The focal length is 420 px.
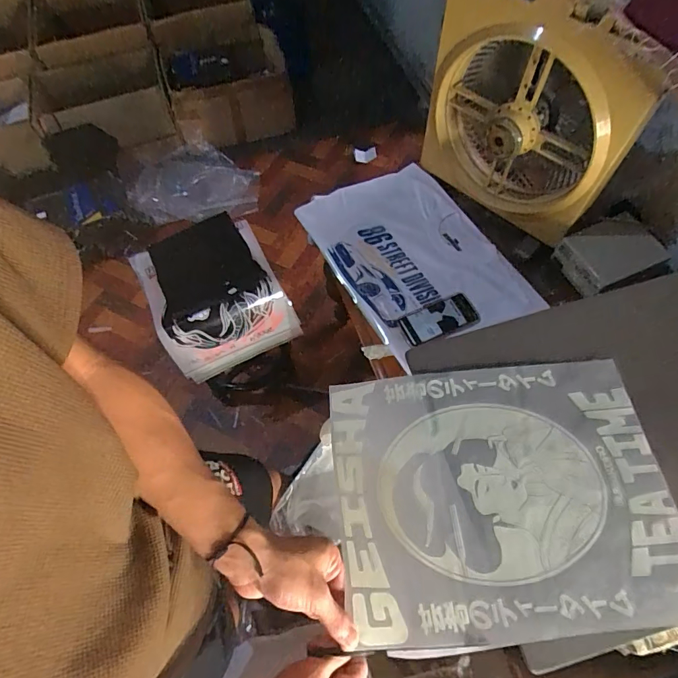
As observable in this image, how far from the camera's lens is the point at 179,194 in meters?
2.04

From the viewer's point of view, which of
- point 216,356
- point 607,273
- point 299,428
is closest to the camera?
point 607,273

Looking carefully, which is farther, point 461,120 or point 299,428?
point 299,428

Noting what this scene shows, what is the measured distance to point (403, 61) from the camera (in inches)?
69.76

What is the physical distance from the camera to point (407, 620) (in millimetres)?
424

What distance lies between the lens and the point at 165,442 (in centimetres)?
39.2

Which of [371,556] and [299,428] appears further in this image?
[299,428]

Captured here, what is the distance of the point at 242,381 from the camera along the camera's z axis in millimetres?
1410

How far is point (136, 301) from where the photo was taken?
1.76m

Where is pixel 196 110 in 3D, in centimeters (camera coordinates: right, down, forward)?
(-68.2, -109.6, 200.7)

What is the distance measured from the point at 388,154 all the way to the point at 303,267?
0.72m

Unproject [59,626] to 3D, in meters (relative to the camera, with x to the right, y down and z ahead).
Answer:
(-0.194, 0.200, 0.290)

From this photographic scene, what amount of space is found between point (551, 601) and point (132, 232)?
1918mm

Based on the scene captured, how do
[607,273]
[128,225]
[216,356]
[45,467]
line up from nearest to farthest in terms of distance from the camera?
[45,467] < [607,273] < [216,356] < [128,225]

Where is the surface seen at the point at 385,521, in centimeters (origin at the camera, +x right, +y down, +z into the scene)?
(5.4, 21.2, 48.6)

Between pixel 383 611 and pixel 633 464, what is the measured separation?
343mm

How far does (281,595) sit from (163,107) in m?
2.18

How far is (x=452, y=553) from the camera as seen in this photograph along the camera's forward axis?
47.5 cm

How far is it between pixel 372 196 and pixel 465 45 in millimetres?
379

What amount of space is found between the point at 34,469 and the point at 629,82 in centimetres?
97.2

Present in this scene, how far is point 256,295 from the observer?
107.0 centimetres

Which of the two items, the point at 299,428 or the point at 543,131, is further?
the point at 299,428

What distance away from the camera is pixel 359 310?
2.974 ft
